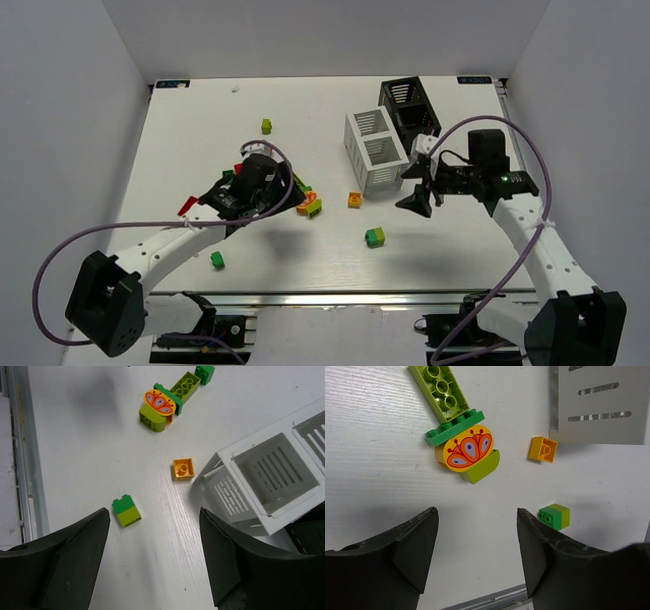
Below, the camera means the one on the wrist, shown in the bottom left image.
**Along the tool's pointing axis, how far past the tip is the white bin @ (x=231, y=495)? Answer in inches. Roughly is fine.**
3 in.

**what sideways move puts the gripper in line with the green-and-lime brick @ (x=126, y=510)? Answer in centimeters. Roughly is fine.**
Left: 5 cm.

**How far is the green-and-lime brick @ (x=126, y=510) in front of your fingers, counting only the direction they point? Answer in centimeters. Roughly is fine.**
9 cm.

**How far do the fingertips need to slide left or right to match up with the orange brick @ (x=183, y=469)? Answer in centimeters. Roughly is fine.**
Right: 4 cm.

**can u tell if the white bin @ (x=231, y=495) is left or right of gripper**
Right.

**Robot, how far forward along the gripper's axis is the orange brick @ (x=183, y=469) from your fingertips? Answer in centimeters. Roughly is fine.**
17 cm.

